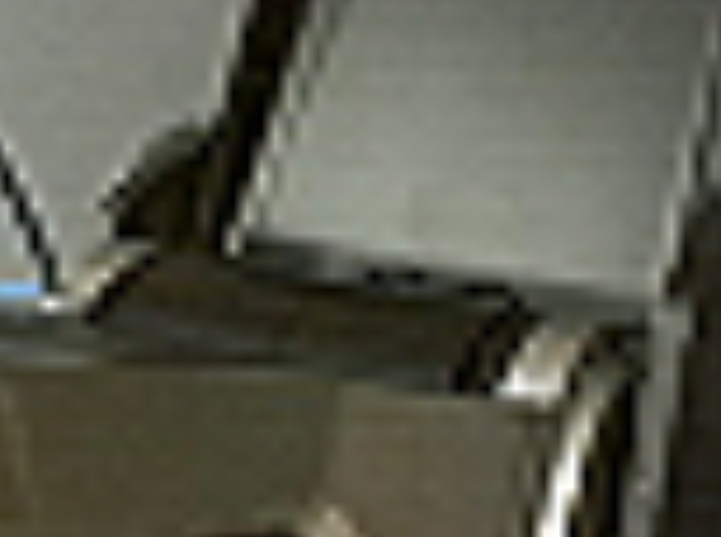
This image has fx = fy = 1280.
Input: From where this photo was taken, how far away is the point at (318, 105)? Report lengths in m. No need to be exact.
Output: roughly 0.52 metres
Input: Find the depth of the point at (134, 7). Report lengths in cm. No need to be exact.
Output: roughly 53 centimetres
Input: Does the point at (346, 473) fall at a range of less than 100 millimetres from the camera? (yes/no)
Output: no
